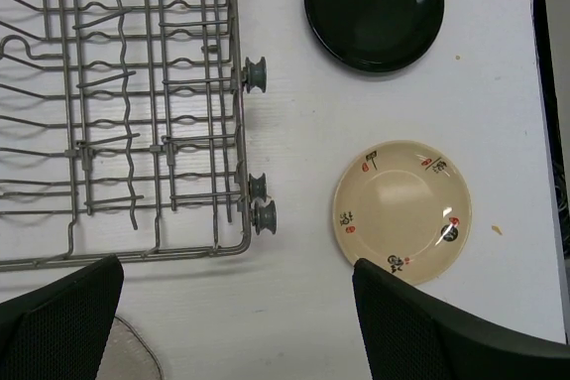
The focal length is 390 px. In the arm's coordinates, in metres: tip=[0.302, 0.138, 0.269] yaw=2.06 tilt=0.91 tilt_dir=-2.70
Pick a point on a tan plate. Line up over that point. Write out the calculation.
Tan plate: at (401, 217)
Where the gripper would land: (231, 244)
Gap right in the image ≈ 0.182 m
Gap up in the image ≈ 0.030 m
Image right, in the arm's axes = (cos(yaw), sin(yaw)) = (cos(2.06), sin(2.06)) = (-0.470, 0.883)
Image up, in the arm's axes = (-sin(yaw), cos(yaw)) = (-0.883, -0.470)
Move = gap right × image right + gap up × image up = 0.182 × (-0.470, 0.883) + 0.030 × (-0.883, -0.470) = (-0.112, 0.147) m
Target = tip + move = (0.302, 0.138) + (-0.112, 0.147) = (0.190, 0.285) m
Distance to move = √((-0.112)² + 0.147²) = 0.185 m
Already lined up (within 0.02 m)? 0.185 ≥ 0.02, so no
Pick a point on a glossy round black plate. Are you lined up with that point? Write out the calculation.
Glossy round black plate: at (377, 25)
Where the gripper would land: (231, 244)
Gap right in the image ≈ 0.154 m
Gap up in the image ≈ 0.235 m
Image right, in the arm's axes = (cos(yaw), sin(yaw)) = (cos(2.06), sin(2.06)) = (-0.470, 0.883)
Image up, in the arm's axes = (-sin(yaw), cos(yaw)) = (-0.883, -0.470)
Move = gap right × image right + gap up × image up = 0.154 × (-0.470, 0.883) + 0.235 × (-0.883, -0.470) = (-0.280, 0.026) m
Target = tip + move = (0.302, 0.138) + (-0.280, 0.026) = (0.022, 0.164) m
Distance to move = √((-0.280)² + 0.026²) = 0.281 m
Lined up (within 0.02 m)? 0.281 ≥ 0.02, so no
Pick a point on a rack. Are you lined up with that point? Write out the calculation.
Rack: at (90, 143)
Where the gripper would land: (231, 244)
Gap right in the image ≈ -0.140 m
Gap up in the image ≈ 0.099 m
Image right, in the arm's axes = (cos(yaw), sin(yaw)) = (cos(2.06), sin(2.06)) = (-0.470, 0.883)
Image up, in the arm's axes = (-sin(yaw), cos(yaw)) = (-0.883, -0.470)
Move = gap right × image right + gap up × image up = -0.140 × (-0.470, 0.883) + 0.099 × (-0.883, -0.470) = (-0.022, -0.170) m
Target = tip + move = (0.302, 0.138) + (-0.022, -0.170) = (0.280, -0.032) m
Distance to move = √((-0.022)² + (-0.170)²) = 0.171 m
Lined up (within 0.02 m)? 0.171 ≥ 0.02, so no
